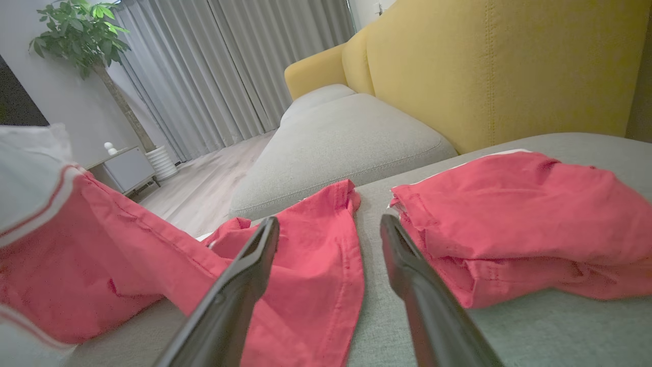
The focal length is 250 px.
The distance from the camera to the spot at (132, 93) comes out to 3.2 m.
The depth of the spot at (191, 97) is 3.3 m.
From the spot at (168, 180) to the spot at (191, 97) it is 1.2 m.
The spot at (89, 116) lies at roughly 2.5 m from the camera.
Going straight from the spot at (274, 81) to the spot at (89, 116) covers 2.0 m.
